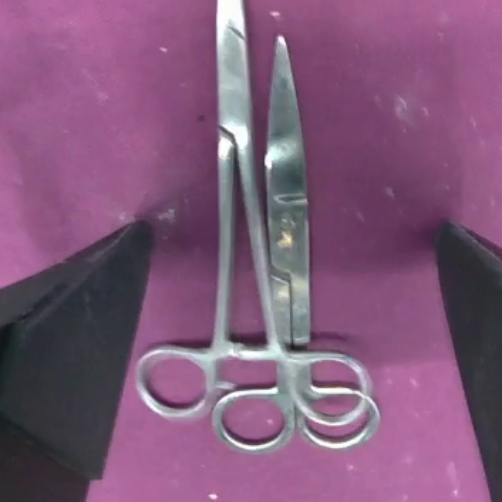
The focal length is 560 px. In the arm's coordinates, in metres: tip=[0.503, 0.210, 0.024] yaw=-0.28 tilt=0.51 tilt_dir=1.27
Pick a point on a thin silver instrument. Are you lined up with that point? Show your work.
Thin silver instrument: pixel (282, 275)
Going straight down, the gripper lands at: (290, 236)
Gap right in the image ~ -0.003 m
Gap up in the image ~ -0.012 m
Image right, in the arm's axes = (cos(yaw), sin(yaw)) = (cos(-0.28), sin(-0.28)) = (0.961, -0.276)
Image up, in the arm's axes = (-sin(yaw), cos(yaw)) = (0.276, 0.961)
Move = gap right * image right + gap up * image up = -0.003 * (0.961, -0.276) + (-0.012) * (0.276, 0.961) = (-0.006, -0.011) m
New position = tip + move = (0.503, 0.210) + (-0.006, -0.011) = (0.497, 0.199) m
Length of the move = sqrt((-0.006)**2 + (-0.011)**2) = 0.013 m
Lined up (within 0.02 m)? 0.013 < 0.02, so yes
